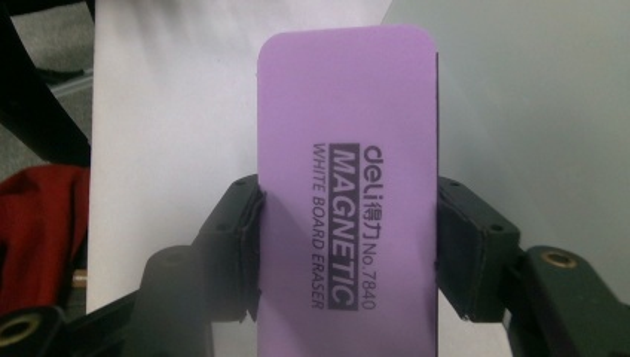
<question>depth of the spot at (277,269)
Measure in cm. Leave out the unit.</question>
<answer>9.2</answer>
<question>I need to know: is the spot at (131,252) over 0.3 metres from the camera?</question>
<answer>No.</answer>
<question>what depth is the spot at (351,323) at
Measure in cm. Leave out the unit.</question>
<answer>8.9</answer>
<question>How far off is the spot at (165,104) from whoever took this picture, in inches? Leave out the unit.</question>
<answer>8.7</answer>
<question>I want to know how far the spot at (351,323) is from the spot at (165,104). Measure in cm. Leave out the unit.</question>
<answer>19.5</answer>
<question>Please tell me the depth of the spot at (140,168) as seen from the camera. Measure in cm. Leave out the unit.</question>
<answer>19.9</answer>
